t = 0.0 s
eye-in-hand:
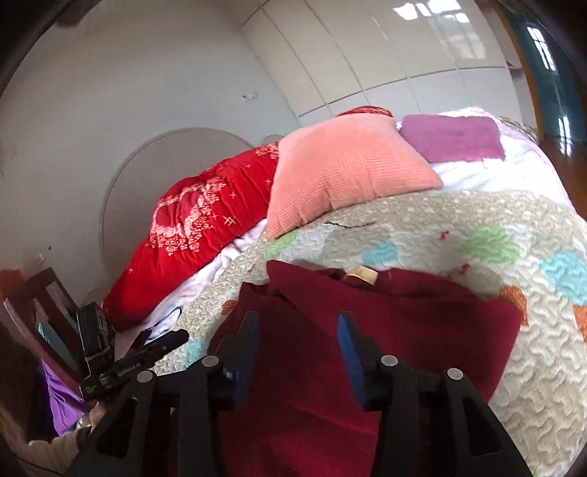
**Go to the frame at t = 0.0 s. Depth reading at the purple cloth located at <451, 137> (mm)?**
446

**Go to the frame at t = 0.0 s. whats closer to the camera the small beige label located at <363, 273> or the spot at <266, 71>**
small beige label located at <363, 273>

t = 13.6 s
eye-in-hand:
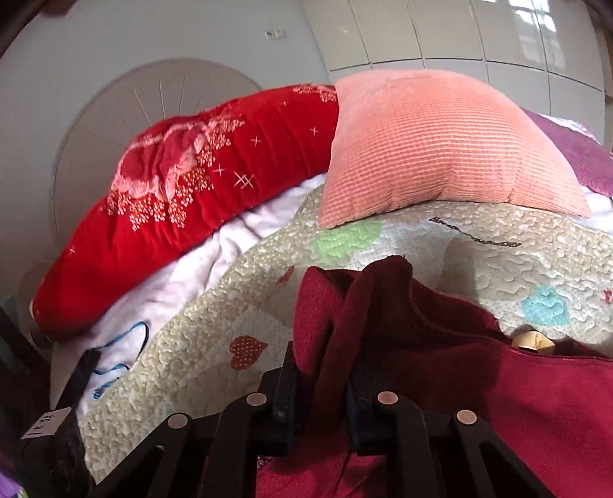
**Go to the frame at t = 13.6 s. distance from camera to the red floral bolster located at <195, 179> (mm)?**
409

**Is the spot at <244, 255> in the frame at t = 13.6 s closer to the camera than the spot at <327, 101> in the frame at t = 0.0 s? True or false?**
True.

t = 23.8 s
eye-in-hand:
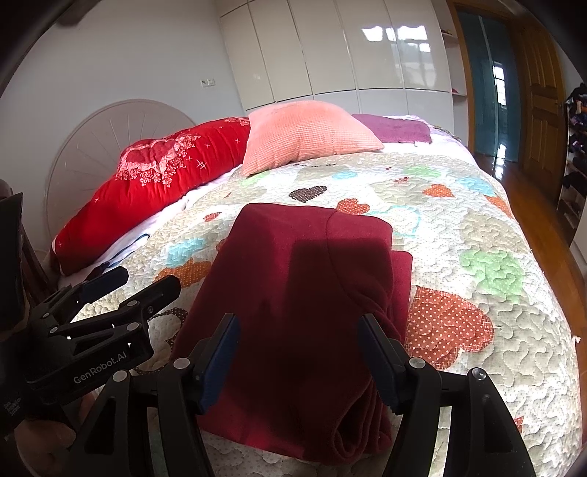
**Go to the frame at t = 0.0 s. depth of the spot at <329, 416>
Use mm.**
185

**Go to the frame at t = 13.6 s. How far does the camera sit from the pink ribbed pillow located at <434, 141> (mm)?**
264

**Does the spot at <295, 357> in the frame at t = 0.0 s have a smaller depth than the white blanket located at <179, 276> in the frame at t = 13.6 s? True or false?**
True.

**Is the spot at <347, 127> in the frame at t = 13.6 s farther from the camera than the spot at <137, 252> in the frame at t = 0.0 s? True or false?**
False.

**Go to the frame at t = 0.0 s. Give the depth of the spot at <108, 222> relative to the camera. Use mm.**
1123

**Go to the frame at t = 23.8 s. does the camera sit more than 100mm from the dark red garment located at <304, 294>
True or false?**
True.

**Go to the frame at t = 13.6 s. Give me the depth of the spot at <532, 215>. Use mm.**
253

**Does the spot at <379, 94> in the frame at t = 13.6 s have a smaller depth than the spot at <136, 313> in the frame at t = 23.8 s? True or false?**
False.

